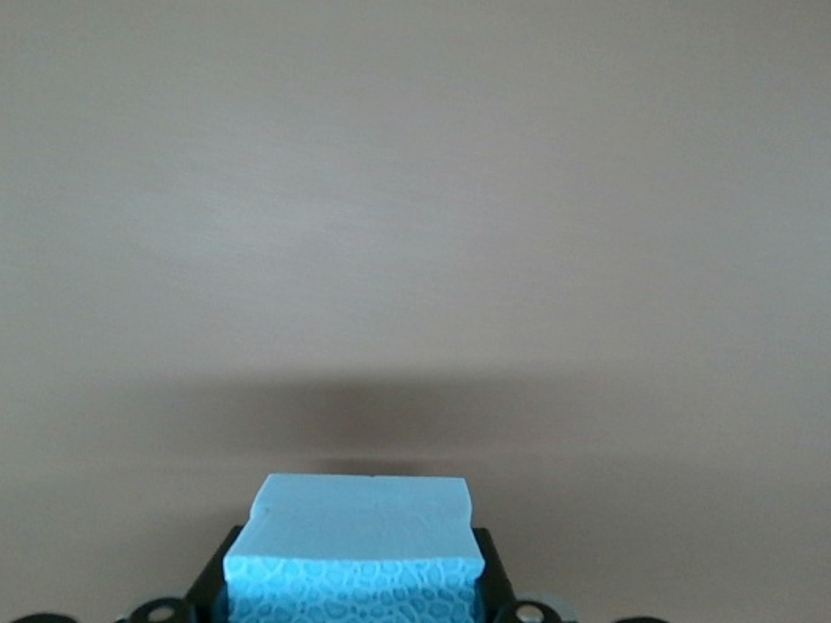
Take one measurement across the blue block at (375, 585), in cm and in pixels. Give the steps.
Physical size ≈ 5.4 cm
Opposite edges: (228, 584), (474, 587)
Apparent size = √((474 − 228)² + (587 − 584)²) = 246 px
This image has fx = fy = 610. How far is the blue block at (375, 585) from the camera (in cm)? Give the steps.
Distance from the camera = focal length × physical size ÷ apparent size = 610 × 5.4 ÷ 246 = 13.4 cm
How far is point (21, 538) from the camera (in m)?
0.228
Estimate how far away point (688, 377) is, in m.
0.248
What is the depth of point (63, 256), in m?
0.224
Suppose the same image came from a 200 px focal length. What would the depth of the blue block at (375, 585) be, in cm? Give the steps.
Distance from the camera = focal length × physical size ÷ apparent size = 200 × 5.4 ÷ 246 = 4.4 cm
